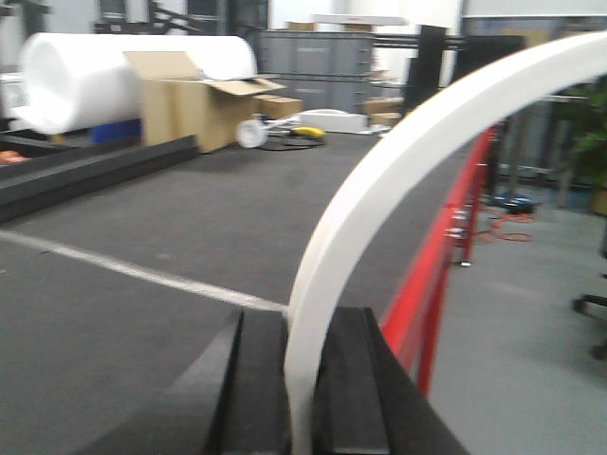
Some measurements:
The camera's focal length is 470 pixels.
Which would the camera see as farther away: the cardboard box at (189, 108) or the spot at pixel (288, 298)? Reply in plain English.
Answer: It's the cardboard box at (189, 108).
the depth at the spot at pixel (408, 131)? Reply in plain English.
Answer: Looks like 9.8cm.
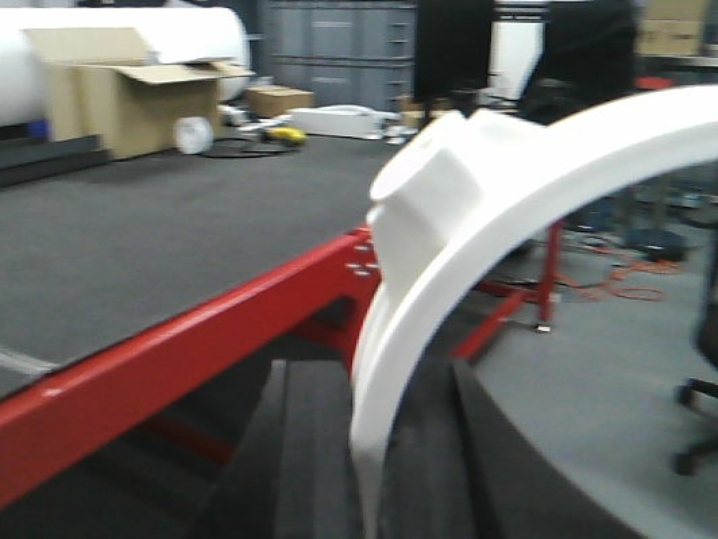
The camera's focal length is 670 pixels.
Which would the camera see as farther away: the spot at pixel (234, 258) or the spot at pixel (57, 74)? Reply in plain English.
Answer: It's the spot at pixel (57, 74).
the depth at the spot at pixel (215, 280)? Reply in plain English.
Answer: Looks like 105.8cm.
